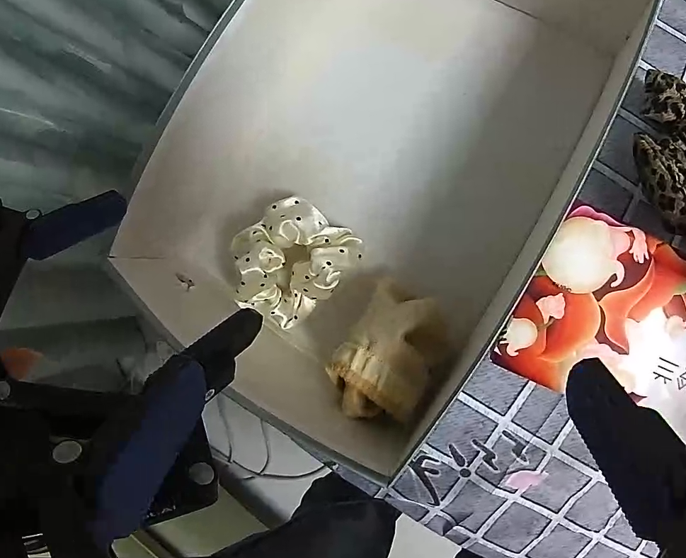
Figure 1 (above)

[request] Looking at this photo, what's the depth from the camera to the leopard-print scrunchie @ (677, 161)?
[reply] About 17.9 centimeters.
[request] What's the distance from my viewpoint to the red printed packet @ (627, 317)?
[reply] About 17.3 centimeters.
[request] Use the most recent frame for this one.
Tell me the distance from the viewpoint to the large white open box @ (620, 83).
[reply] About 15.1 centimeters.
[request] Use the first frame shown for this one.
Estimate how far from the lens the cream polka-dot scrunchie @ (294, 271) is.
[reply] About 25.6 centimeters.
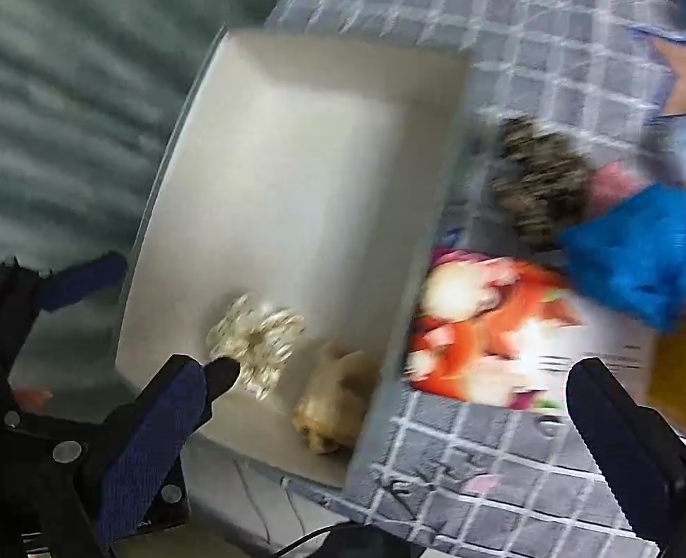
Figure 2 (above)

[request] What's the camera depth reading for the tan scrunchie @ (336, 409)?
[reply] About 28.1 centimeters.
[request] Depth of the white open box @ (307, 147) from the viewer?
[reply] About 36.2 centimeters.
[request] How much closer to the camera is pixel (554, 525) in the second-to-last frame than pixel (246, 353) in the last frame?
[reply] 9.5 centimeters.
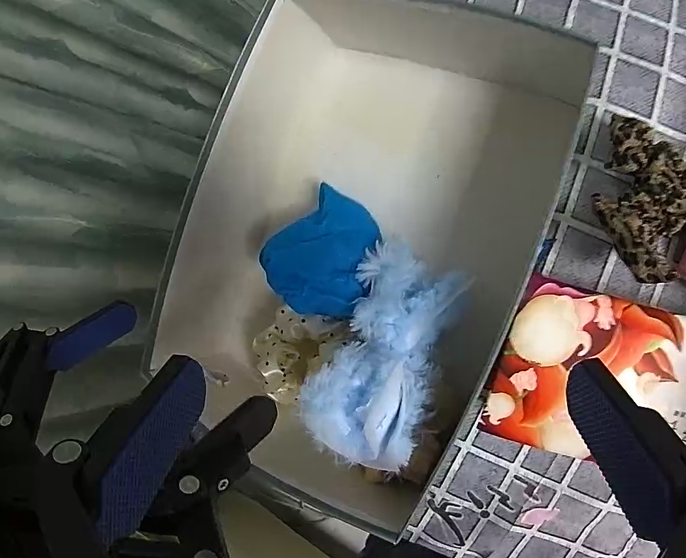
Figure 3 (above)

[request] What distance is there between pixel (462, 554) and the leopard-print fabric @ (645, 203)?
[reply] About 27.4 centimeters.
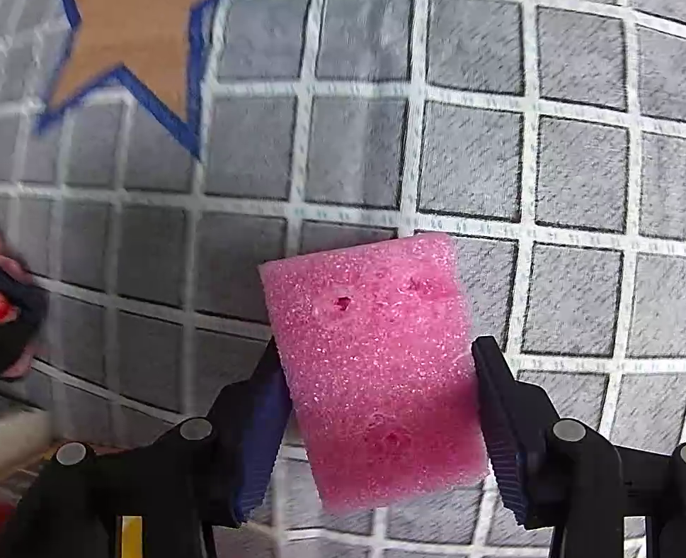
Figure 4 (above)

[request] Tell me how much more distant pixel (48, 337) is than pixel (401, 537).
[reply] About 2.7 centimeters.
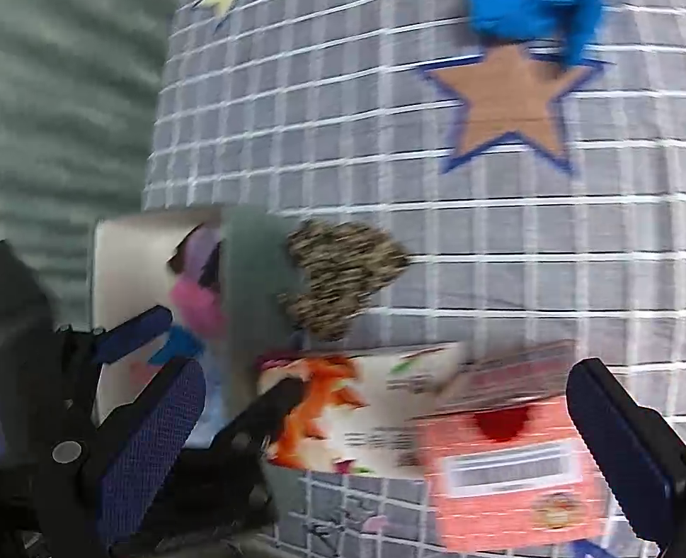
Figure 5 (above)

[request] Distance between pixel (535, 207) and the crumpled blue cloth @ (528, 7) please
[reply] About 16.0 centimeters.
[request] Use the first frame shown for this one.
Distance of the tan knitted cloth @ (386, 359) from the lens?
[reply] About 22.0 centimeters.
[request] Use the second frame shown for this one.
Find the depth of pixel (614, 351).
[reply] About 21.8 centimeters.
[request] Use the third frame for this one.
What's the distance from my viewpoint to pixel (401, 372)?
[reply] About 22.7 centimeters.
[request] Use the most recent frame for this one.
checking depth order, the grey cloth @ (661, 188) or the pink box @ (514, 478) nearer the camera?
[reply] The pink box.
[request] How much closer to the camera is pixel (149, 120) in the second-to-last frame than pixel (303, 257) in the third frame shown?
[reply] 11.3 centimeters.
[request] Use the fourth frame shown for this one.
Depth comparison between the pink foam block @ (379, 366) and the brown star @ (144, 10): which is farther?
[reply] The brown star.
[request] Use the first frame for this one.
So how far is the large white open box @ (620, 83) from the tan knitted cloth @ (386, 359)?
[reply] About 17.6 centimeters.
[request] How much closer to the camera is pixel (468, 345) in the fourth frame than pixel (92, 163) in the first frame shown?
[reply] 49.6 centimeters.
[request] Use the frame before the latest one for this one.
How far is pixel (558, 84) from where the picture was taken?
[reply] About 11.9 centimeters.
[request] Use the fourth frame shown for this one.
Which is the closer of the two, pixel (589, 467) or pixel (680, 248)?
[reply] Pixel (589, 467).
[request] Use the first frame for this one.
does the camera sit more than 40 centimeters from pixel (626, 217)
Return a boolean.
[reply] False
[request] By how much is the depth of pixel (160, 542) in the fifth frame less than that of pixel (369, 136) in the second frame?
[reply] 21.7 centimeters.
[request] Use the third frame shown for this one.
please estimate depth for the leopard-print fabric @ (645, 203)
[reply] About 19.4 centimeters.
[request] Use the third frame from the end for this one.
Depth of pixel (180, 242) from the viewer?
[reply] About 26.4 centimeters.
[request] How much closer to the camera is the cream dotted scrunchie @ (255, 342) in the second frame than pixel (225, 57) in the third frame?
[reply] 39.0 centimeters.
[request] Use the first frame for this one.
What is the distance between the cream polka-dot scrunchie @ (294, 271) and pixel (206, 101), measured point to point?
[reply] About 11.3 centimeters.
